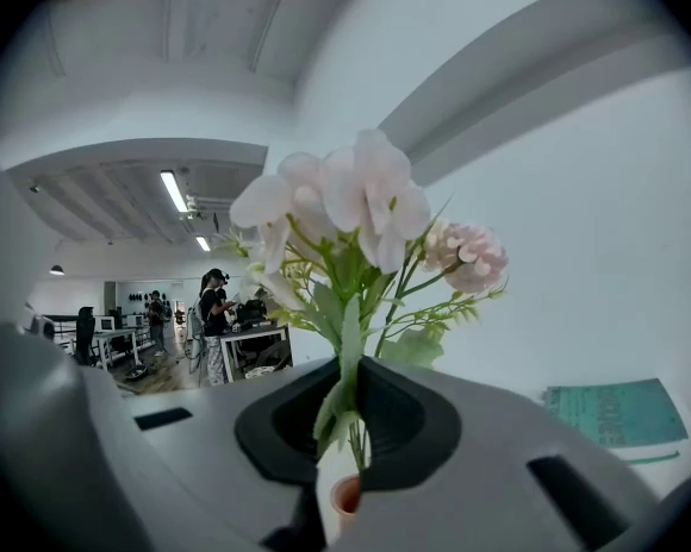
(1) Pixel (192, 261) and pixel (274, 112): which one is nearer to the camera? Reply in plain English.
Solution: Of the two, pixel (192, 261) and pixel (274, 112), the one nearest the camera is pixel (274, 112).
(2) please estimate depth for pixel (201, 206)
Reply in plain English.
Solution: Relative to the camera, pixel (201, 206) sits at a depth of 2.56 m.
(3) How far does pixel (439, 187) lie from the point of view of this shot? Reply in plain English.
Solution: The z-distance from the camera to pixel (439, 187) is 0.43 m.
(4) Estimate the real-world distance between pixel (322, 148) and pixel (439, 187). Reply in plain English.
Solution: The distance from pixel (322, 148) to pixel (439, 187) is 0.55 m.
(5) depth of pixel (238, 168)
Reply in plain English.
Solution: The distance between the lens and pixel (238, 168) is 2.24 m.
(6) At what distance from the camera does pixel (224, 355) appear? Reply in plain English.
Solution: In this image, the depth of pixel (224, 355) is roughly 1.73 m.
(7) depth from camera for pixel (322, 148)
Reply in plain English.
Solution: From the lens, pixel (322, 148) is about 0.69 m away.
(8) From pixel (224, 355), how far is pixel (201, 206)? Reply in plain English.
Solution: Pixel (201, 206) lies at a distance from pixel (224, 355) of about 2.53 m.
